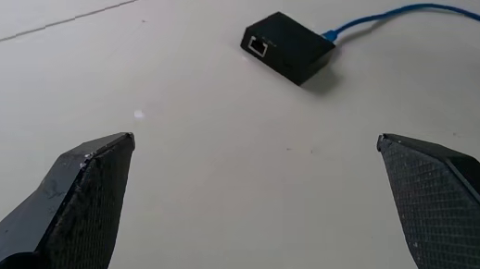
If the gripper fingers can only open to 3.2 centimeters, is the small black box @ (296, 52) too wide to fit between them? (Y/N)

Y.

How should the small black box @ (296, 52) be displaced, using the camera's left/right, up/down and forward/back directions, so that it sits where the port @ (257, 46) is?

Left by 2.7 centimeters / up by 0.6 centimeters / forward by 0.9 centimeters.

